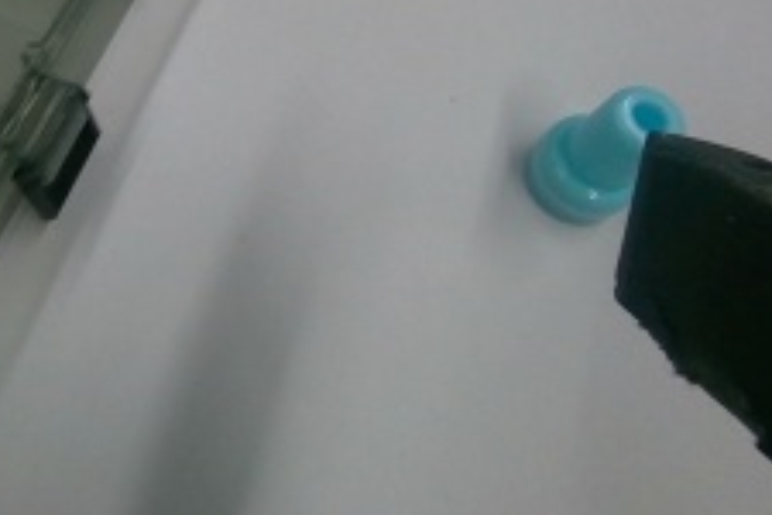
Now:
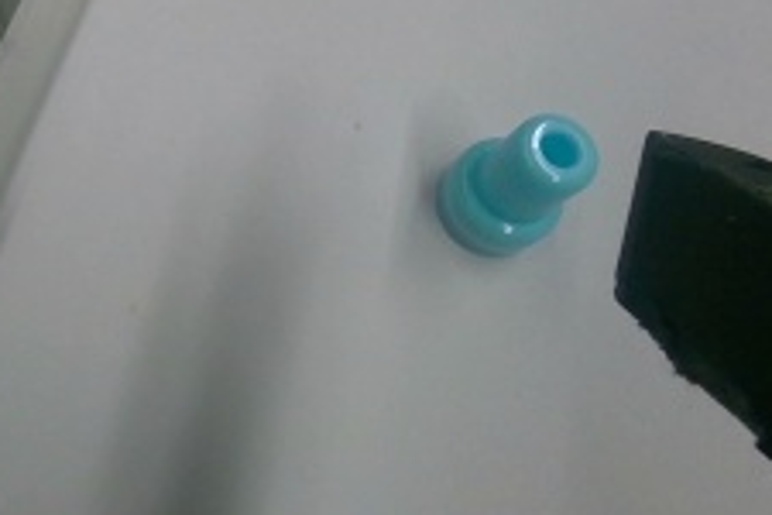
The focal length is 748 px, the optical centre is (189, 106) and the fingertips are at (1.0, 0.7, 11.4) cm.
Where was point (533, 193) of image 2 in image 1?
[621, 162]
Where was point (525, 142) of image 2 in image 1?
[616, 111]
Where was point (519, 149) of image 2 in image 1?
[609, 119]
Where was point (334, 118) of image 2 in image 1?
[431, 91]
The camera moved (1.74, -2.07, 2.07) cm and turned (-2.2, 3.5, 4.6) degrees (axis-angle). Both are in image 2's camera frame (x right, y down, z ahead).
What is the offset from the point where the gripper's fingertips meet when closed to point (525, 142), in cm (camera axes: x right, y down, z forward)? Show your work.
In image 1: (616, 111)
Lens distortion: small
Without the rotation = (616, 111) rotated by (2.2, -3.5, -4.6) degrees = (556, 51)
Shift in y = 51 − 142 = -91 px
Pixels from centre = 51 − 106 = -55 px
Depth = (focal length × move down − pixels from centre × move ahead) / shift = (748 × (-2.07) − (-55) × 2.07) / (-91) = (-1548.36 − (-113.85)) / (-91) = -1434.51 / (-91) = 15.8 cm
Right of the camera = (x − centre x) × depth / focal length = (525 − 189) × 15.8 / 748 = 7.1 cm
Down from the camera = (y − centre y) × depth / focal length = (142 − 106) × 15.8 / 748 = 0.8 cm
Offset = (right, down, depth) − fingertips = (7.1, 0.8, 15.8) − (1.0, 0.7, 11.4) = (6.1, 0.1, 4.4) cm
Would the fingertips close on that exact spot? no
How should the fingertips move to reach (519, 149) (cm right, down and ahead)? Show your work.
In image 1: (609, 119)
Lens distortion: small
Without the rotation = (609, 119) rotated by (2.2, -3.5, -4.6) degrees = (550, 59)
Shift in y = 59 − 149 = -90 px
Pixels from centre = 59 − 106 = -47 px
Depth = (focal length × move down − pixels from centre × move ahead) / shift = (748 × (-2.07) − (-47) × 2.07) / (-90) = (-1548.36 − (-97.29)) / (-90) = -1451.07 / (-90) = 16.1 cm
Right of the camera = (x − centre x) × depth / focal length = (519 − 189) × 16.1 / 748 = 7.1 cm
Down from the camera = (y − centre y) × depth / focal length = (149 − 106) × 16.1 / 748 = 0.9 cm
Offset = (right, down, depth) − fingertips = (7.1, 0.9, 16.1) − (1.0, 0.7, 11.4) = (6.1, 0.2, 4.7) cm
Would the fingertips close on that exact spot? no
